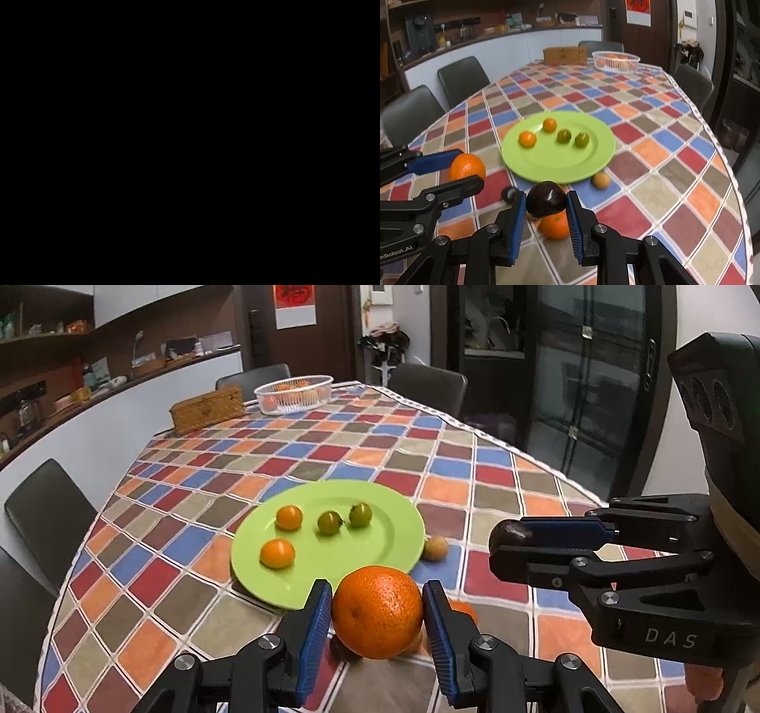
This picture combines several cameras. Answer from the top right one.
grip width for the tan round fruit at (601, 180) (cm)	3
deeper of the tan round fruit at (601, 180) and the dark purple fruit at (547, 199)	tan round fruit
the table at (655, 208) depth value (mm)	211
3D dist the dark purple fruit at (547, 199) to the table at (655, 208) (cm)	20
